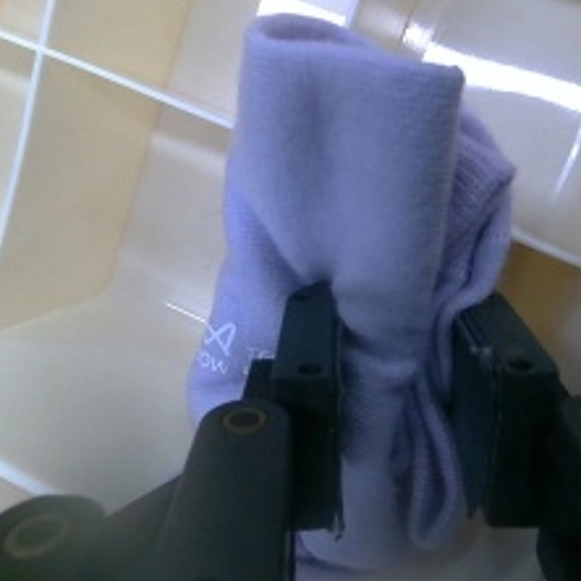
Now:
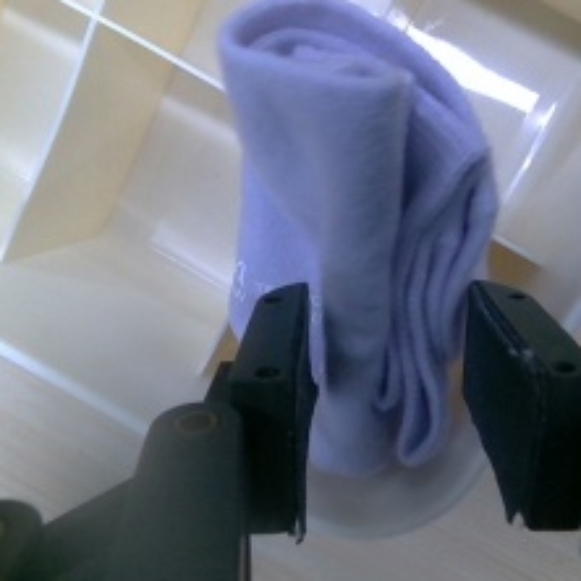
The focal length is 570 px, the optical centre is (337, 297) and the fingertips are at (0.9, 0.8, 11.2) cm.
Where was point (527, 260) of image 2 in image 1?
out of view
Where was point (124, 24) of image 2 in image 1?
[83, 58]
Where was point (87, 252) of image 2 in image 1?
[86, 315]
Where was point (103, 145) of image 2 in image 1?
[87, 195]
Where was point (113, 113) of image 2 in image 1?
[95, 158]
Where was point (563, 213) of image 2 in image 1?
out of view
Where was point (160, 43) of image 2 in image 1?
[139, 78]
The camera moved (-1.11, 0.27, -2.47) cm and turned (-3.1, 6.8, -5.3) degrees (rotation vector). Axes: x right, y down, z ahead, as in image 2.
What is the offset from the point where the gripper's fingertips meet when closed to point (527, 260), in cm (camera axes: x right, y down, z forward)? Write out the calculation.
In image 1: out of view, so can't triangulate
Depth by eye ≈ 13.6 cm
Right of the camera = (x - centre x) * depth / focal length = (527 - 337) * 13.6 / 570 = 4.5 cm
Down from the camera = (y - centre y) * depth / focal length = (260 - 297) * 13.6 / 570 = -0.9 cm
From the fingertips = (right, down, depth) - fingertips = (4.5, -0.9, 13.6) - (0.9, 0.8, 11.2) = (3.6, -1.7, 2.4) cm
Between the fingers? no
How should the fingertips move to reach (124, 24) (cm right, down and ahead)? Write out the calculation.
In image 1: (83, 58)
Lens distortion: small
Without the rotation = (83, 58) rotated by (3.1, -6.8, 5.3) degrees = (16, -24)
Parallax in x = 16 - 124 = -108 px
Pixels from centre = 16 - 337 = -321 px
Depth = (focal length * move right - pixels from centre * move ahead) / parallax = (570 * (-1.11) - (-321) * (-2.47)) / (-108) = (-632.7 - 792.87) / (-108) = -1425.57 / (-108) = 13.2 cm
Right of the camera = (x - centre x) * depth / focal length = (124 - 337) * 13.2 / 570 = -4.9 cm
Down from the camera = (y - centre y) * depth / focal length = (24 - 297) * 13.2 / 570 = -6.3 cm
From the fingertips = (right, down, depth) - fingertips = (-4.9, -6.3, 13.2) - (0.9, 0.8, 11.2) = (-5.8, -7.1, 2.0) cm
Between the fingers? no
